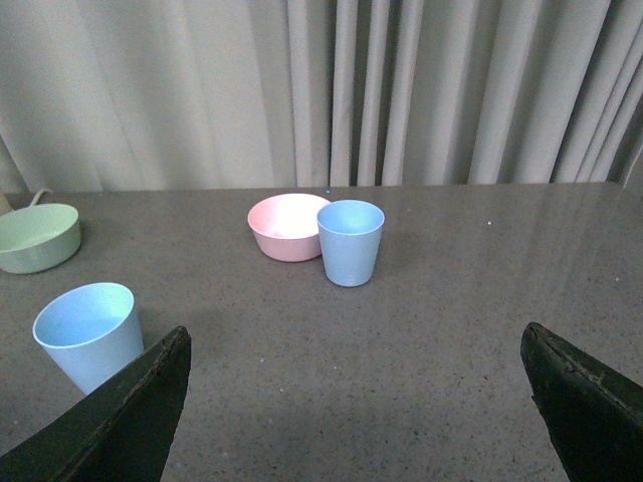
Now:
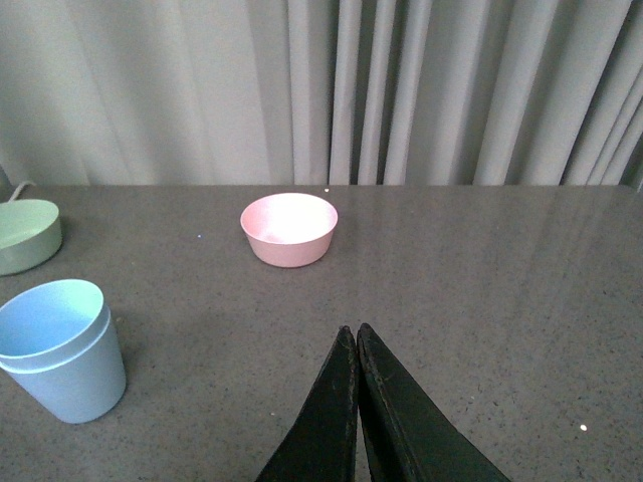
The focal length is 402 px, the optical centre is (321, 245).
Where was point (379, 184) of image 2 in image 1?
[377, 185]
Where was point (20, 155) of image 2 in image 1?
[38, 163]
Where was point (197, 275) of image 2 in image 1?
[208, 270]
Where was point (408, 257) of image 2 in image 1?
[405, 250]
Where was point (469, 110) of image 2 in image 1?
[461, 113]
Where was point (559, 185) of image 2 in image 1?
[549, 182]
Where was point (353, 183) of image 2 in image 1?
[352, 184]
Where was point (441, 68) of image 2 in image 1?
[433, 74]
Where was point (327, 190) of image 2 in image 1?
[328, 191]
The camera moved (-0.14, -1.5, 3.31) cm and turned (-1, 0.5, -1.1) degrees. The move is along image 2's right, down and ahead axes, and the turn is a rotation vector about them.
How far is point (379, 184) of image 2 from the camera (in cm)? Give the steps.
In image 1: (377, 185)
Lens distortion: small
Without the rotation = (377, 185) rotated by (1, -0.5, 1.1) degrees = (375, 179)
Disparity in y = 179 - 184 = -5 px, too small to triangulate
Depth by eye ≈ 69.1 cm
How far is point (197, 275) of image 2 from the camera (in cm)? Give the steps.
In image 1: (208, 270)
Lens distortion: small
Without the rotation = (208, 270) rotated by (1, -0.5, 1.1) degrees = (204, 261)
Disparity in y = 261 - 275 = -14 px
Pixels from centre = 261 - 245 = 16 px
Depth = (focal length * move down - pixels from centre * move ahead) / disparity = (402 * (-1.5) - 16 * 3.31) / (-14) = (-603 - 52.96) / (-14) = -655.96 / (-14) = 46.9 cm
